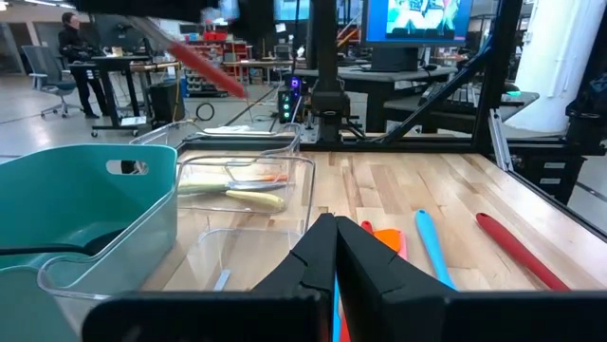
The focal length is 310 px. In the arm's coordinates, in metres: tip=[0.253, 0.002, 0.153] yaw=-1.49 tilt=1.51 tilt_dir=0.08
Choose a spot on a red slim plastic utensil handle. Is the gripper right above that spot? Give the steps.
Red slim plastic utensil handle: pixel (503, 237)
Where the gripper would land: below the image
Offset right in the image: about 0.241 m
Offset up in the image: about 0.238 m
Image right, in the arm's axes = (cos(yaw), sin(yaw)) = (cos(-1.49), sin(-1.49)) = (0.081, -0.997)
Image up, in the arm's axes = (-sin(yaw), cos(yaw)) = (0.997, 0.081)
Move = offset right * image right + offset up * image up = 0.241 * (0.081, -0.997) + 0.238 * (0.997, 0.081) = (0.257, -0.221) m
New position = tip + move = (0.253, 0.002) + (0.257, -0.221) = (0.510, -0.219) m
Distance to move = sqrt(0.257^2 + (-0.221)^2) = 0.339 m
Lined up (within 0.02 m)? 0.339 >= 0.02, so no
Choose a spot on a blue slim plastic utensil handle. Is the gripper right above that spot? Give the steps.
Blue slim plastic utensil handle: pixel (424, 223)
Where the gripper would land: below the image
Offset right in the image: about 0.152 m
Offset up in the image: about 0.275 m
Image right, in the arm's axes = (cos(yaw), sin(yaw)) = (cos(-1.49), sin(-1.49)) = (0.081, -0.997)
Image up, in the arm's axes = (-sin(yaw), cos(yaw)) = (0.997, 0.081)
Move = offset right * image right + offset up * image up = 0.152 * (0.081, -0.997) + 0.275 * (0.997, 0.081) = (0.286, -0.129) m
New position = tip + move = (0.253, 0.002) + (0.286, -0.129) = (0.539, -0.127) m
Distance to move = sqrt(0.286^2 + (-0.129)^2) = 0.314 m
Lined up (within 0.02 m)? 0.314 >= 0.02, so no
